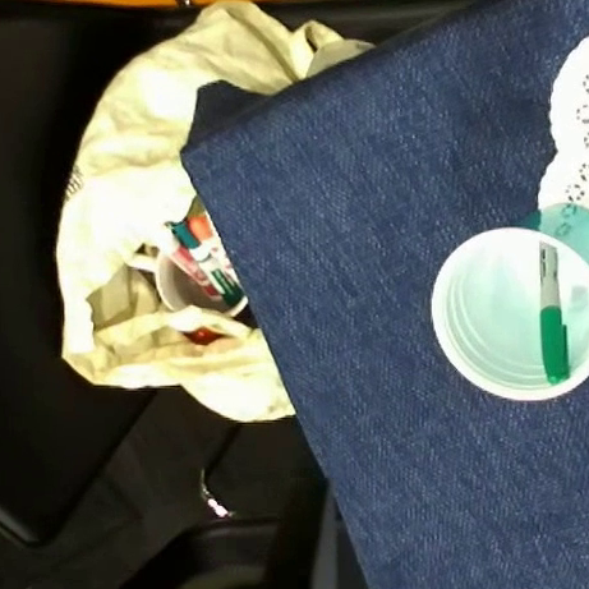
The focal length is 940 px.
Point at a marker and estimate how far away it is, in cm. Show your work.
Pixel: (551, 311)
Opposite edges: (546, 245), (557, 384)
Size in the image = √((557 - 546)² + (384 - 245)²) = 139 px
Physical size ≈ 7.9 cm
Distance = focal length · physical size / size in the image = 940 · 7.9 / 139 = 53.4 cm
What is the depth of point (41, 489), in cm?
83.4
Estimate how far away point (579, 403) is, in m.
0.64
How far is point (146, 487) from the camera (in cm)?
181.0
